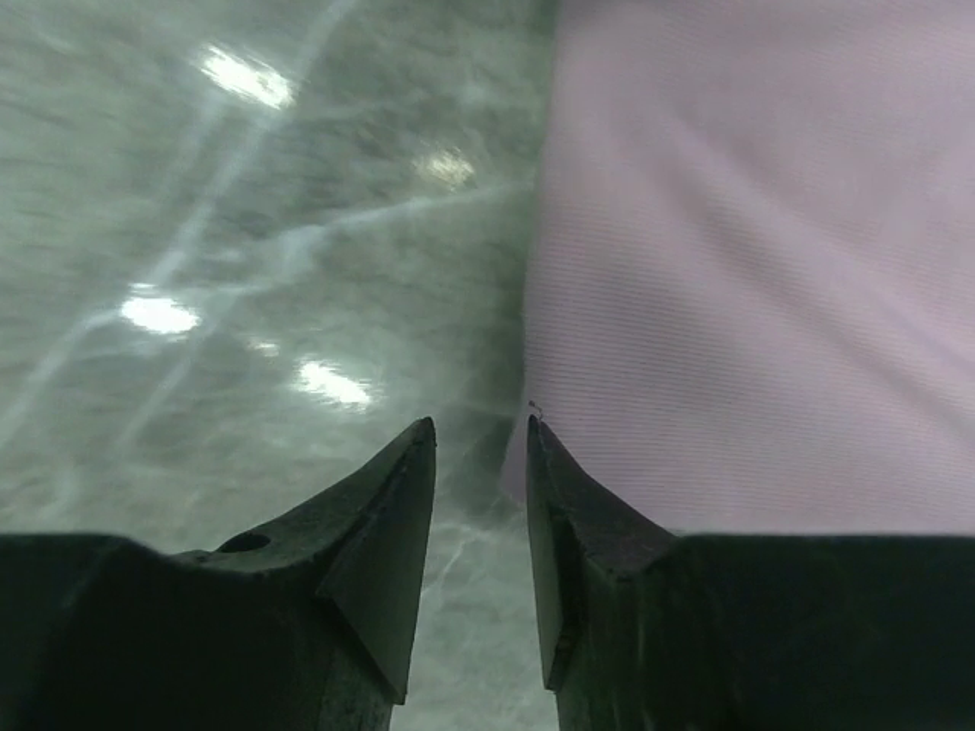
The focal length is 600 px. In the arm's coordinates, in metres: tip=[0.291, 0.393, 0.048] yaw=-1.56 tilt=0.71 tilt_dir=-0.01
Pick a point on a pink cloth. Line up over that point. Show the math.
Pink cloth: pixel (750, 308)
Spot straight below the gripper: (481, 404)
Offset right in the image ≈ 0.081 m
Offset up in the image ≈ 0.029 m
Image right, in the arm's axes = (cos(yaw), sin(yaw)) = (cos(-1.56), sin(-1.56)) = (0.011, -1.000)
Image up, in the arm's axes = (-sin(yaw), cos(yaw)) = (1.000, 0.011)
Move = offset right × image right + offset up × image up = 0.081 × (0.011, -1.000) + 0.029 × (1.000, 0.011) = (0.030, -0.081) m
Target = tip + move = (0.291, 0.393) + (0.030, -0.081) = (0.321, 0.312) m
Length of the move = √(0.030² + (-0.081)²) = 0.086 m
Lined up before moving (within 0.02 m)? 0.086 ≥ 0.02, so no
